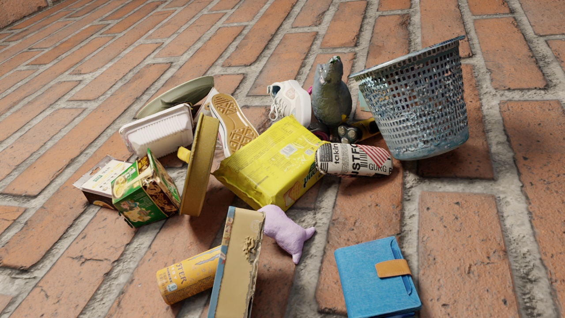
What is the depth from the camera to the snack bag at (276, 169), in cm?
82.5
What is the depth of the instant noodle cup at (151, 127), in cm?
98.2
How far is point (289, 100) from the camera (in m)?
0.982
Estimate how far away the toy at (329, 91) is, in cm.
93.6
